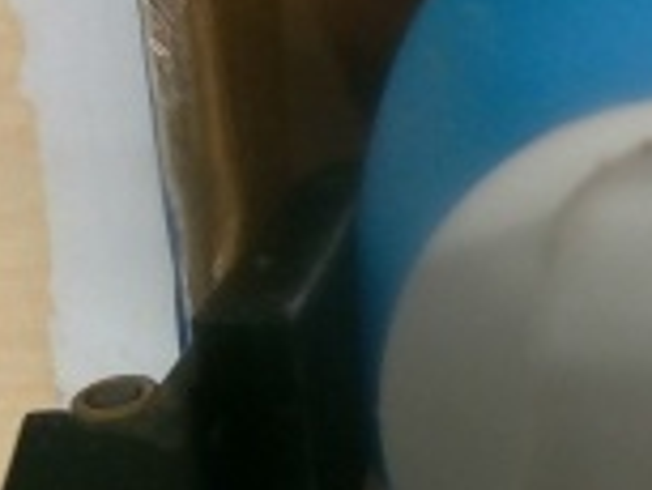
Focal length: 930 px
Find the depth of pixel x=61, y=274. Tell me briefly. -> The camera sees pixel x=61, y=274 at a depth of 31.2 cm.
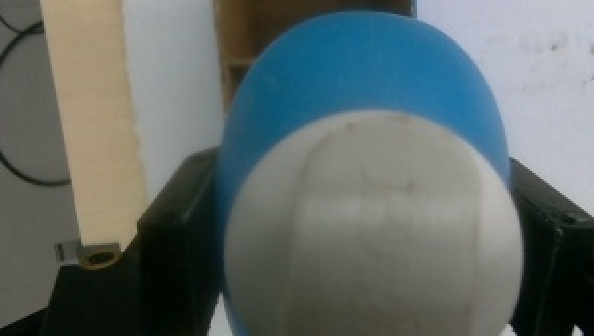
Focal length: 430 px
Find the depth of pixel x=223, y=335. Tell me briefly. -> The camera sees pixel x=223, y=335 at a depth of 41.0 cm.
